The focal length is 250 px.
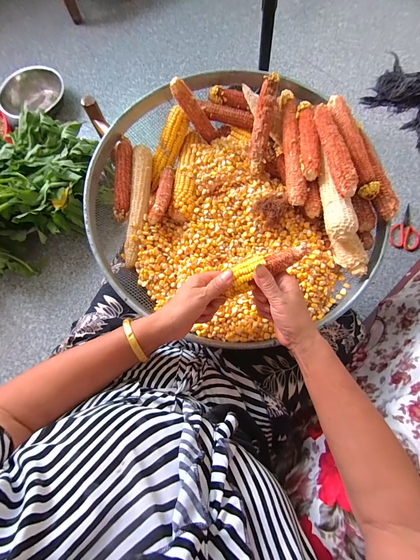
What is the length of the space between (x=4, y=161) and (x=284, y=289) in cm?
90.8

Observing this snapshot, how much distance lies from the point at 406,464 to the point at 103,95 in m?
1.389

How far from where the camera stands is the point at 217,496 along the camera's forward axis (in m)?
0.193

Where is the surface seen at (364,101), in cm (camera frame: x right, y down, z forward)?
(60.5, -69.8, 97.5)

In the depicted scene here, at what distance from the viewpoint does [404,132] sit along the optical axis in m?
0.937

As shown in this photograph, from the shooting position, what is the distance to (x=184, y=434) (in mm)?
222

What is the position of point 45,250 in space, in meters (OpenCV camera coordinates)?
(-0.582, -0.104, 0.881)

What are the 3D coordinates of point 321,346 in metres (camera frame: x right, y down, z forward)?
(0.136, 0.081, 0.302)

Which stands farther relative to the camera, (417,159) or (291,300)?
(417,159)

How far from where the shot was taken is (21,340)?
80.0cm

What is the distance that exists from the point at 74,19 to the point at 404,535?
6.079 feet

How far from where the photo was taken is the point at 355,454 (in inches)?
10.67

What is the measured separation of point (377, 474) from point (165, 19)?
5.492ft

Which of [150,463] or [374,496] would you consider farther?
[374,496]

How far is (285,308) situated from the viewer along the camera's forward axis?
310 mm

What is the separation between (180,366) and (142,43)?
4.623ft

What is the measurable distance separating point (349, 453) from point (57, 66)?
1601 mm

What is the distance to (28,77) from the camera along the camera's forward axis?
38.99 inches

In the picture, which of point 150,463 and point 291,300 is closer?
point 150,463

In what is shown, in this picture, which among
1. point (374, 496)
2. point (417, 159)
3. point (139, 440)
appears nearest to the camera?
point (139, 440)

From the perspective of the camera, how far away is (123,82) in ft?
3.453

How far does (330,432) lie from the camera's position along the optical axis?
29.2 centimetres

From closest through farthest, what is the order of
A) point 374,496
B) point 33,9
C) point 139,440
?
point 139,440 → point 374,496 → point 33,9
